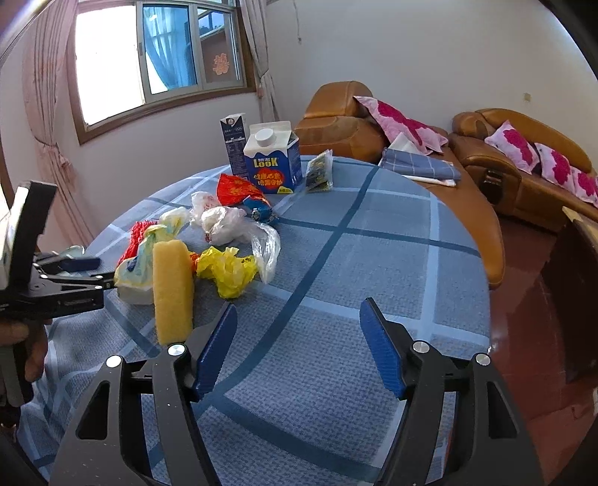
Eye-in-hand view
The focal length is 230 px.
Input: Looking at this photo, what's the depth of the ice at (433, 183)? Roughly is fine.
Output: I can't tell, because I don't see any ice.
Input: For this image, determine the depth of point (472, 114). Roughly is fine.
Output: around 1414 mm
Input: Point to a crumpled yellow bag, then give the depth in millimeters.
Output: (228, 271), 179 mm
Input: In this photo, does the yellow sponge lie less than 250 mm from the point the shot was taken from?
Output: yes
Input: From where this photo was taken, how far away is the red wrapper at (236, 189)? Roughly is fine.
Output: around 327 mm
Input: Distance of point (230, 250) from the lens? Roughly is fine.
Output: around 184 mm
